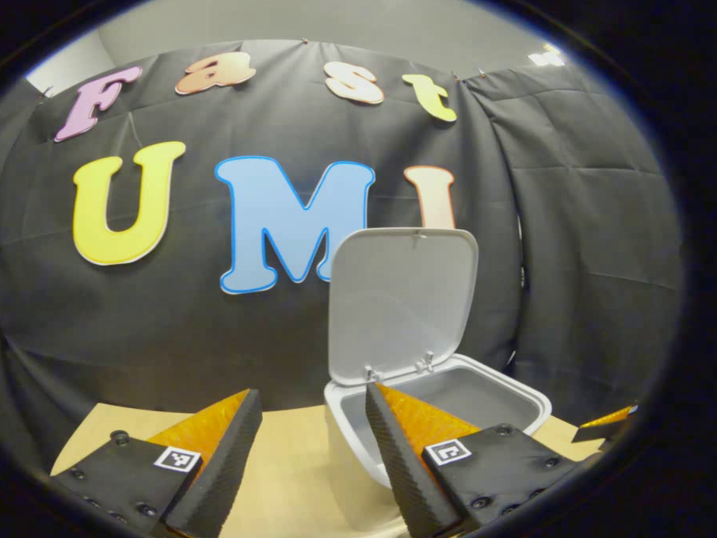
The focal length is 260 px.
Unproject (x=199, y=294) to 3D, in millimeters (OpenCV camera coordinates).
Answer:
(-350, 63, 479)

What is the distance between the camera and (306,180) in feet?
1.871

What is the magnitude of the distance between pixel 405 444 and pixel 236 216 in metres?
0.563

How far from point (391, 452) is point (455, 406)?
348 mm

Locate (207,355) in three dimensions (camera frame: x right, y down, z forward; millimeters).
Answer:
(-348, 234, 487)

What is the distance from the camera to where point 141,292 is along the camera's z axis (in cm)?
41.8

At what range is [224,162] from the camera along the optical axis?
19.36 inches

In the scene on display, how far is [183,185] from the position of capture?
45.6cm

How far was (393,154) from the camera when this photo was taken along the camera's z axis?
2.192ft

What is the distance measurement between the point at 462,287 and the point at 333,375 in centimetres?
21.6

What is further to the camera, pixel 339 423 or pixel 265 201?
pixel 265 201

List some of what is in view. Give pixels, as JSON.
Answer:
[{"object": "bin", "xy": [514, 402]}]

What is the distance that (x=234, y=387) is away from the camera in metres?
0.515

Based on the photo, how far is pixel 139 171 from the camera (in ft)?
1.318

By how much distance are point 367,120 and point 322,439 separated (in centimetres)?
97.9

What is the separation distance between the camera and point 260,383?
54.2 centimetres

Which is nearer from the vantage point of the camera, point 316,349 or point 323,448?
point 323,448

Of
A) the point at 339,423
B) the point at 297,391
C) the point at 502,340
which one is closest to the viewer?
the point at 339,423
